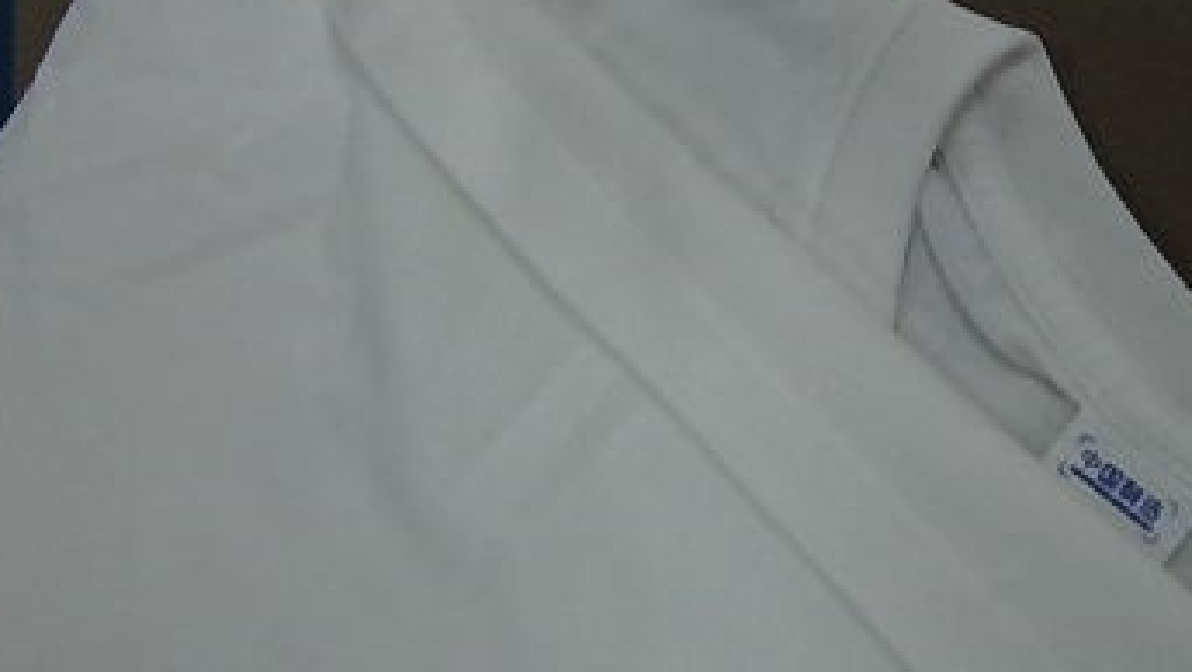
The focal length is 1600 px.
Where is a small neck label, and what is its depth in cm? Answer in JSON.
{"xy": [1117, 476], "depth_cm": 31.1}
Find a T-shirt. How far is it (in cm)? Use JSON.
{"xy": [538, 458], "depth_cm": 34.4}
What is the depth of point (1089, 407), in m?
0.312
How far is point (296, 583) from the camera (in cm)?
35.9
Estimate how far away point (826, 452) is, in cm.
32.7
